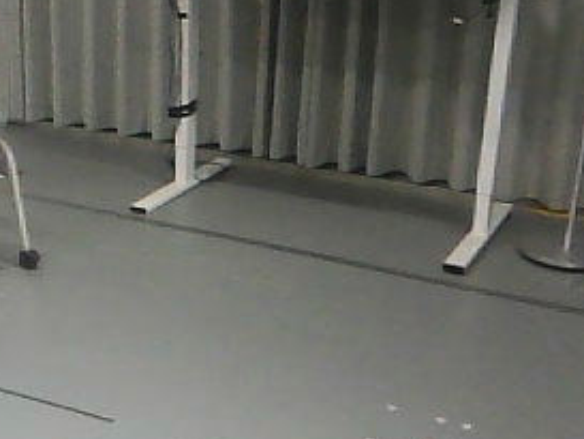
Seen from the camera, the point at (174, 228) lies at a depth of 11 ft.
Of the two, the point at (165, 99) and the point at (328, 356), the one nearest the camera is the point at (328, 356).
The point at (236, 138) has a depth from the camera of 13 ft.
